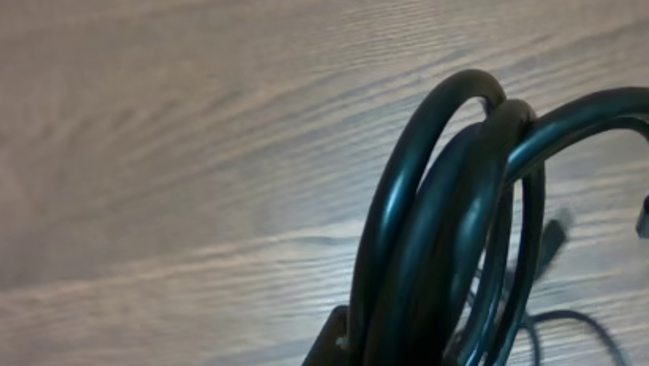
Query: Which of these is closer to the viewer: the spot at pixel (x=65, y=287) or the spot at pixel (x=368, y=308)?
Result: spot at pixel (x=368, y=308)
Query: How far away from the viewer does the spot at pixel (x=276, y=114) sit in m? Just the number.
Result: 0.401
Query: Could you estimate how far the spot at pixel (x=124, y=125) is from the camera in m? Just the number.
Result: 0.414
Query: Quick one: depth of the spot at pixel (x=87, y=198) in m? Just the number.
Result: 0.399
